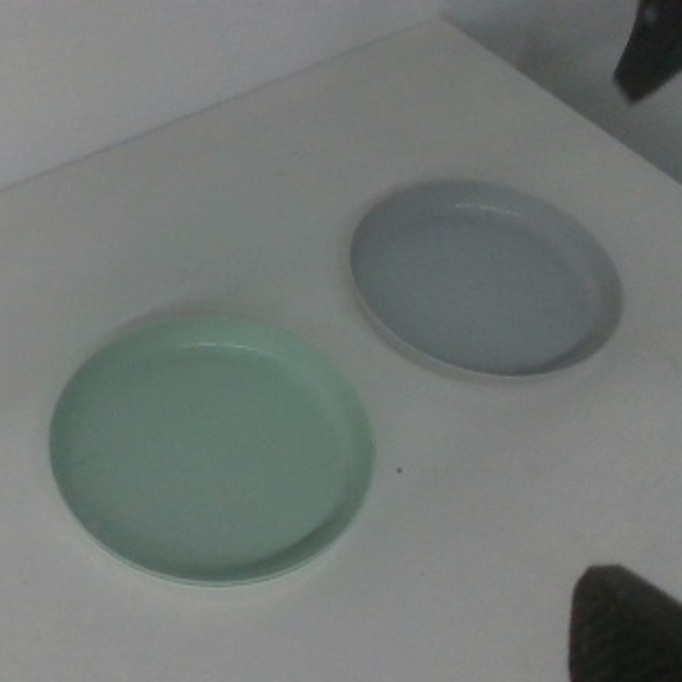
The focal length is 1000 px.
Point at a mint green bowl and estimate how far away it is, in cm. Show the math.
Pixel: (210, 425)
Edge pixels: (51, 451), (372, 451)
Apparent span = 372 − 51 = 321 px
True span ≈ 19.1 cm
Distance = focal length × true span / apparent span = 1000 × 19.1 / 321 = 59.5 cm
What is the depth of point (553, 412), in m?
0.632
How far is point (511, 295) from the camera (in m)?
0.700
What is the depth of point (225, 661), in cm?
51.5
